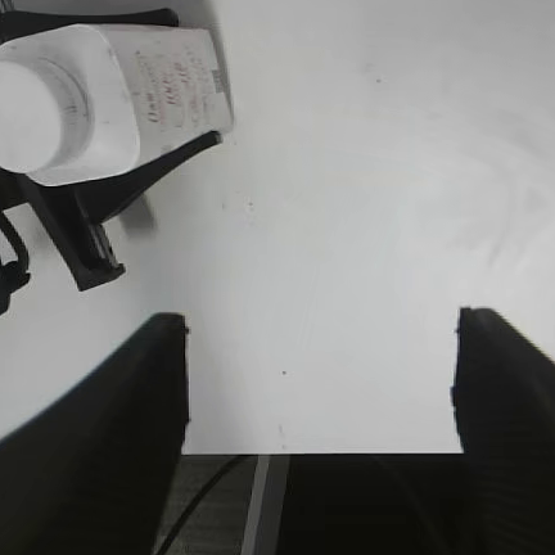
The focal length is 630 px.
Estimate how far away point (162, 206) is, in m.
0.358
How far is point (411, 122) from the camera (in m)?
0.306
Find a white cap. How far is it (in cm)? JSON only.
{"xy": [26, 107], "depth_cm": 21.0}
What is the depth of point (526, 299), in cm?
31.9
